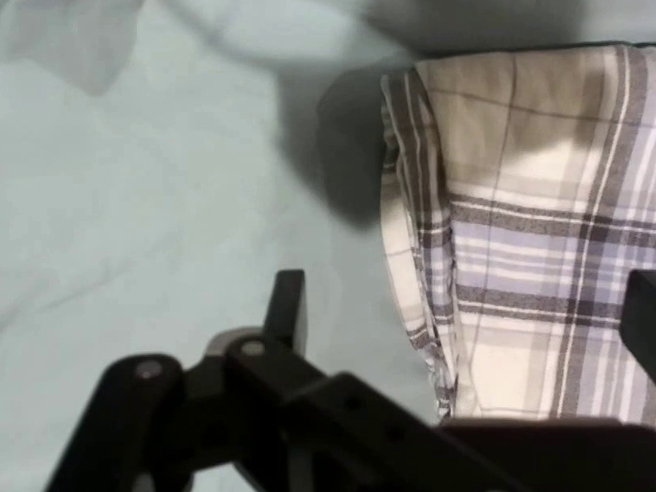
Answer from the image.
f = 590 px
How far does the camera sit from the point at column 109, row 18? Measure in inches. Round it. 12in
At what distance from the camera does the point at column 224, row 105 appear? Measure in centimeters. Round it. 33cm
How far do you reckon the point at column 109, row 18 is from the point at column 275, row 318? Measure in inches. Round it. 10in
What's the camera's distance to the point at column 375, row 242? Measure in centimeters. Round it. 35cm
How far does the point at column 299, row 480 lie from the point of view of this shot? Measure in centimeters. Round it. 10cm
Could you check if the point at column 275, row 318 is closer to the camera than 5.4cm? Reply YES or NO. NO
